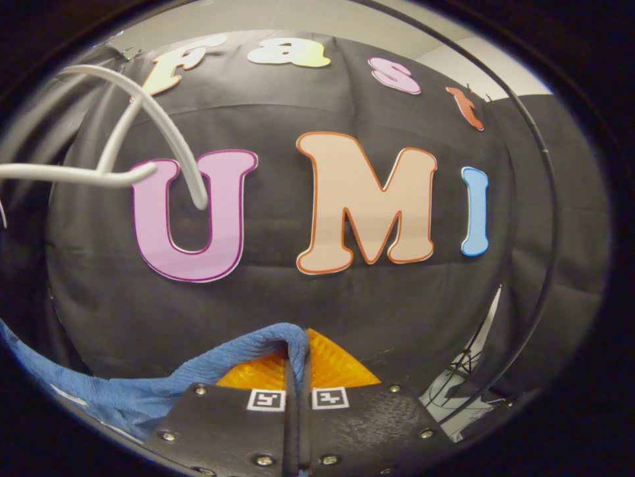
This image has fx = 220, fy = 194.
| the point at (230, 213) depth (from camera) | 14.6 inches |
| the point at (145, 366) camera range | 12.3 inches |
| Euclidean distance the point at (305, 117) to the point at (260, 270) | 14.7 inches |
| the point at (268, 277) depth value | 15.9 inches |
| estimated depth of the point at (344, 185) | 15.6 inches |
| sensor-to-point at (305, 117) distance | 15.1 inches |
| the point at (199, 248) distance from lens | 14.9 inches |
